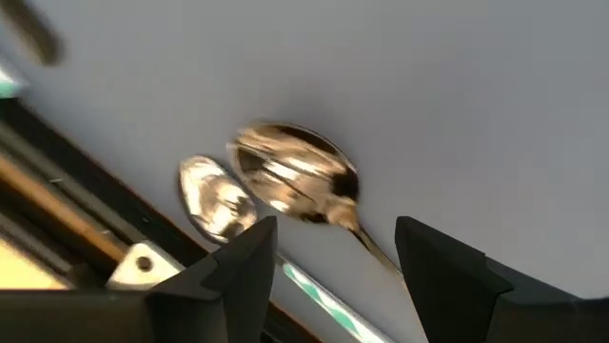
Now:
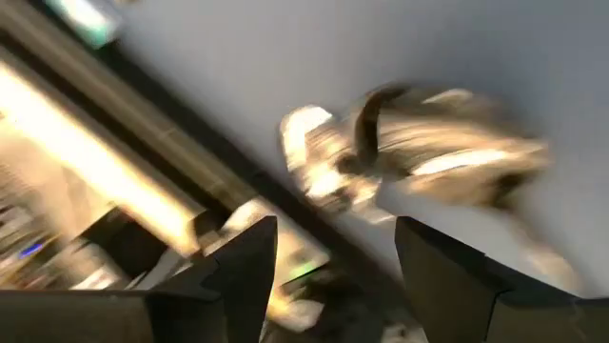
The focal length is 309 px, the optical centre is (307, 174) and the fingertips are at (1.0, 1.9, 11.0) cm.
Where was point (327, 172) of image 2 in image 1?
[227, 213]
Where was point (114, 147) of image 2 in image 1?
out of view
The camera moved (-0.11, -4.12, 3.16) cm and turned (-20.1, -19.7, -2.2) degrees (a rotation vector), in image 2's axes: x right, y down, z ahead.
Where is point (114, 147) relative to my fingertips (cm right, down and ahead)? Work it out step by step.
Same point in image 1: out of view, so can't triangulate
Depth ≈ 18.6 cm
Right of the camera = (x - centre x) * depth / focal length = (114 - 307) * 18.6 / 309 = -11.6 cm
Down from the camera = (y - centre y) * depth / focal length = (147 - 174) * 18.6 / 309 = -1.6 cm
From the fingertips = (right, down, depth) - fingertips = (-11.6, -1.6, 18.6) - (1.0, 1.9, 11.0) = (-12.6, -3.5, 7.6) cm
Would closing now pinch that exact spot? no
